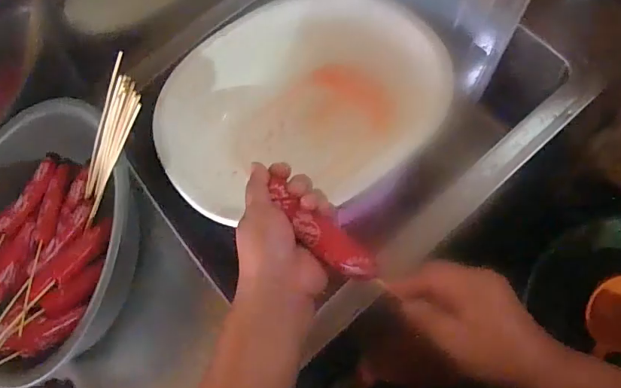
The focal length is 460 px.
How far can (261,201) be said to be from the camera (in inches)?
14.28

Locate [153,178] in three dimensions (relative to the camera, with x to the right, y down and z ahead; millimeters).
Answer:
(-196, -23, 555)

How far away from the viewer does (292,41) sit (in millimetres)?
612

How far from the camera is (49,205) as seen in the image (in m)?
0.510

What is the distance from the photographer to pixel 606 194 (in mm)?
789

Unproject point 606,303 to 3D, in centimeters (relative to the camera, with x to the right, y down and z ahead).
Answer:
(61.1, 21.6, 79.9)

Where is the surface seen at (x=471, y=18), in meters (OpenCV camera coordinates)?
(0.195, -0.232, 0.543)

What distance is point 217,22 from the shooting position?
63.6 centimetres

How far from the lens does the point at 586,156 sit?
2.562 feet

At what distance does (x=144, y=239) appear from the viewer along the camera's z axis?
51.4cm

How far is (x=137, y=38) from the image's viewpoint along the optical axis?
2.116ft

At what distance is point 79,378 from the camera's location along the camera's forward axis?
0.498 metres
